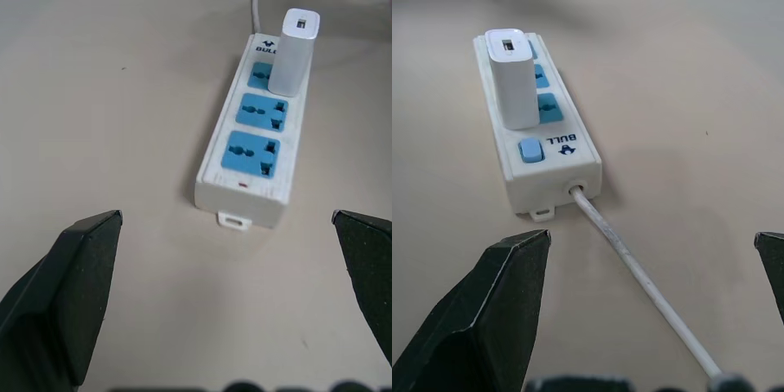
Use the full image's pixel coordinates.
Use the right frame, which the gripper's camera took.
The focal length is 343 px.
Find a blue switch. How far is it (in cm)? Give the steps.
Location: (529, 150)
Edges: (520, 152), (541, 147)
Span in pixels = √((541 - 520)² + (152 - 147)²) = 22 px
Real span ≈ 1.2 cm
Distance from the camera = focal length · real span / span in pixels = 343 · 1.2 / 22 = 18.7 cm
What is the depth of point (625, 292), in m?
0.178
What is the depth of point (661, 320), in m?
0.168
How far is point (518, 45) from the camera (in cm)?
18.2
